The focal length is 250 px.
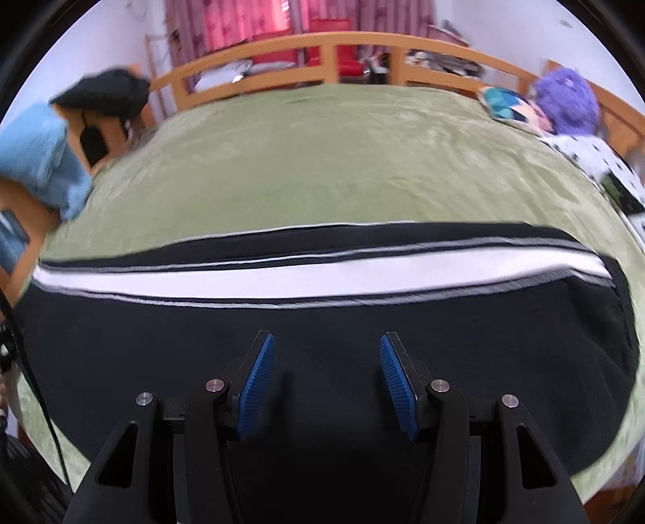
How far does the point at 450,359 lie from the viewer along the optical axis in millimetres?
157

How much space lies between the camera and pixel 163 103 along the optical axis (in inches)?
57.41

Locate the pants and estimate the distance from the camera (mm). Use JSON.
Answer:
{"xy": [323, 323], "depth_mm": 186}

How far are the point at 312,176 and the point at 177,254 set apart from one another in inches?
8.48

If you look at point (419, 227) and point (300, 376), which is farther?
point (419, 227)

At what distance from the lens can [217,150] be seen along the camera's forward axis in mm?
466

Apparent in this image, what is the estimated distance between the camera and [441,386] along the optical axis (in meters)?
0.07

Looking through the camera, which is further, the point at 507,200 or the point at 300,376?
the point at 507,200

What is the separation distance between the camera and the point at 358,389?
15.3cm

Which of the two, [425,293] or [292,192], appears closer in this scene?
[425,293]

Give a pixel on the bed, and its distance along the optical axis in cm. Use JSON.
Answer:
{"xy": [323, 161], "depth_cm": 37.2}

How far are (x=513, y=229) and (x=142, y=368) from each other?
0.39 metres

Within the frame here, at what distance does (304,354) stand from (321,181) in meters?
0.25

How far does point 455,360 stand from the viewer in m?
0.16

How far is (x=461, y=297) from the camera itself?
18.3 centimetres

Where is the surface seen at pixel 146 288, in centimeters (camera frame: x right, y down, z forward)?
(-19.7, 1.5, 21.7)

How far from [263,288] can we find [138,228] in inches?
11.25

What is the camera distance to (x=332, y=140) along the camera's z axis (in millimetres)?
428

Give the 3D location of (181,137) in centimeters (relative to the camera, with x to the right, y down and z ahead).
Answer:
(-46.6, -43.6, 60.3)
